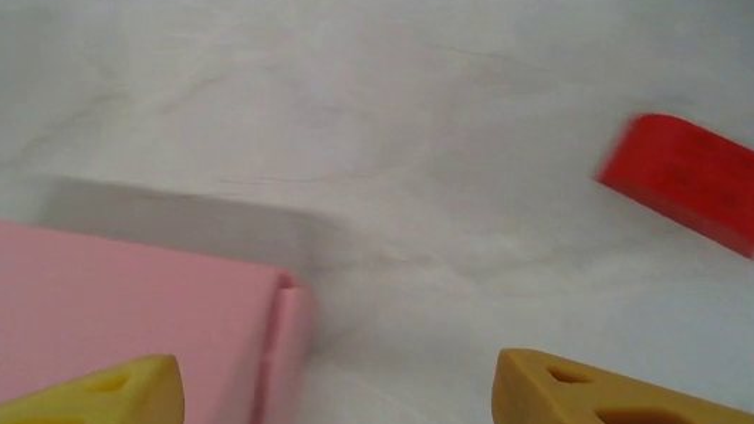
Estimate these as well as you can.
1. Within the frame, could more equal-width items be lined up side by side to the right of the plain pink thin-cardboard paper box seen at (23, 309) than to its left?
yes
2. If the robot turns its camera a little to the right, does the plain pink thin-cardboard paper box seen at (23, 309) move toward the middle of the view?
no
